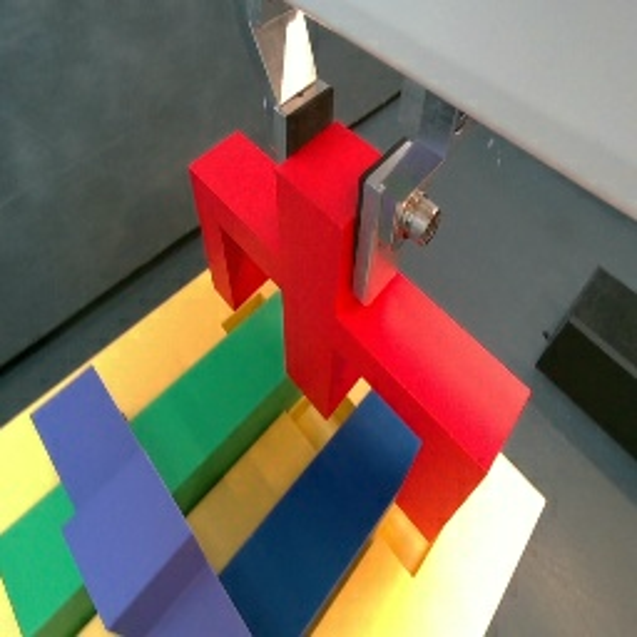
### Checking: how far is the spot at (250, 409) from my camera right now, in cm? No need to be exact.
roughly 20 cm

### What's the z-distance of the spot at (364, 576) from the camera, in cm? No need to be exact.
roughly 19 cm

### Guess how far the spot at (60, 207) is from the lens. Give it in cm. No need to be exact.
roughly 30 cm

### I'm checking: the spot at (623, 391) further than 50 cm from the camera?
no

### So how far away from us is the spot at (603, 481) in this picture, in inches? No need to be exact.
roughly 11 in

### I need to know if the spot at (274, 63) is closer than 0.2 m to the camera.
yes

